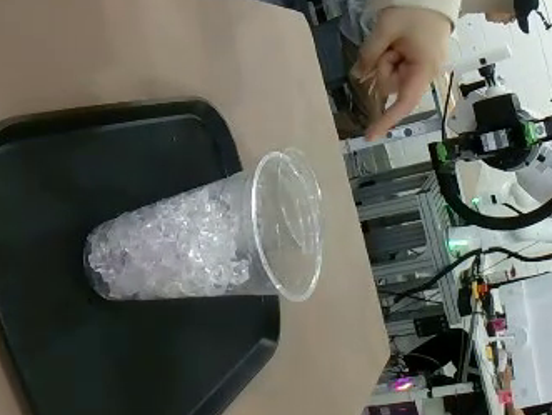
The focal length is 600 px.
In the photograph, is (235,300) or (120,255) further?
(235,300)

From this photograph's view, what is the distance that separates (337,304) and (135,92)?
1.502 feet

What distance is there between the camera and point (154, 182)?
51.1 centimetres

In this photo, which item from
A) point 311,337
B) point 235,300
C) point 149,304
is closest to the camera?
point 149,304

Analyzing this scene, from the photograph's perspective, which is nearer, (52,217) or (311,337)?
(52,217)

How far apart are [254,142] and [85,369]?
37.5 cm

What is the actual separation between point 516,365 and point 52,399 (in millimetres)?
2460

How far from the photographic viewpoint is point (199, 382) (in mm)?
505

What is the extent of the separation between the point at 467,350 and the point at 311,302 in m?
2.347

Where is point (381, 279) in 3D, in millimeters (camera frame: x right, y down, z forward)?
(487, 332, 2763)

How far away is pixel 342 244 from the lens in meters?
0.912

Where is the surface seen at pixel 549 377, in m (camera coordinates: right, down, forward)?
(1.174, 0.728, 2.337)

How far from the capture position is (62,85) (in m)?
0.426

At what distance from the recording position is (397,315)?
108.95 inches

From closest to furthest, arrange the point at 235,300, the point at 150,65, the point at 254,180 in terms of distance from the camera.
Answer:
1. the point at 254,180
2. the point at 150,65
3. the point at 235,300

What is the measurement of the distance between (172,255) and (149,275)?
0.092 ft

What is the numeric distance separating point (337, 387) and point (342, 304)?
130 millimetres

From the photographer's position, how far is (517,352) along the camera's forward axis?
8.034 feet

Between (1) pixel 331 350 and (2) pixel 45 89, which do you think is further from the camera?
(1) pixel 331 350

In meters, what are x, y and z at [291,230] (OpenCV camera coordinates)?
(0.010, 0.015, 0.404)

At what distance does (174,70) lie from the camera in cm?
57.0

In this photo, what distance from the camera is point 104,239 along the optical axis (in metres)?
0.403

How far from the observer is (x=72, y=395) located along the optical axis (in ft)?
1.227
